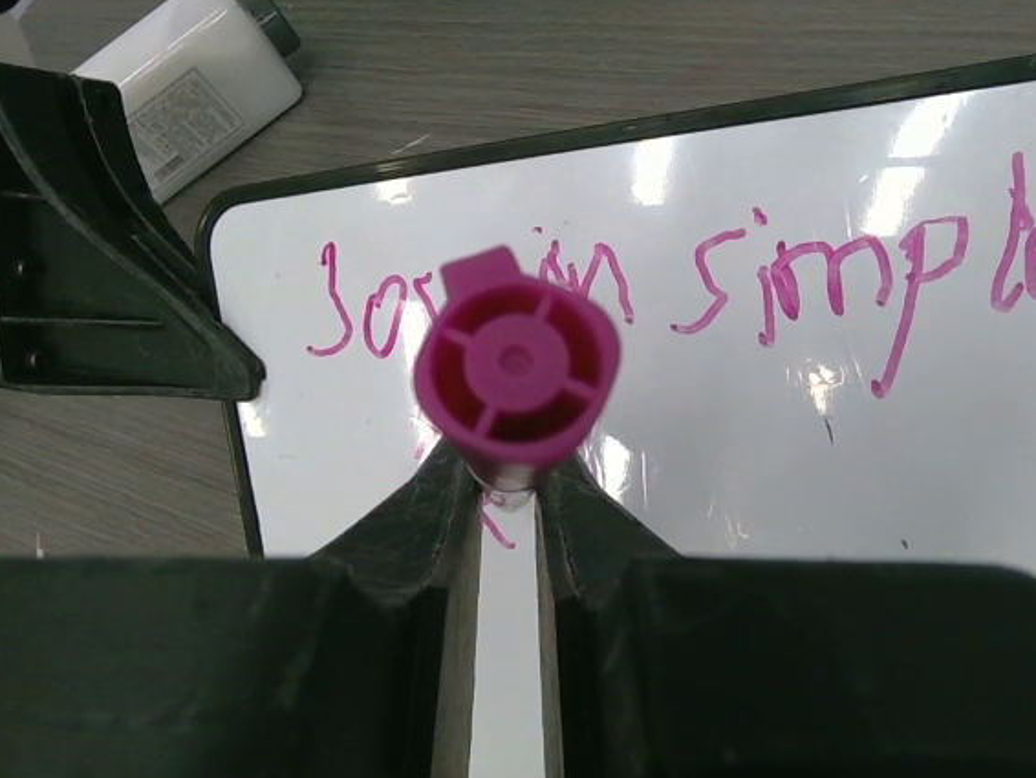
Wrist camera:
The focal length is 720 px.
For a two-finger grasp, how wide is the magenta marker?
approximately 0.015 m
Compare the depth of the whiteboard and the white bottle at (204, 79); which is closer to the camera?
the whiteboard
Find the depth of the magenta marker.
approximately 0.060 m
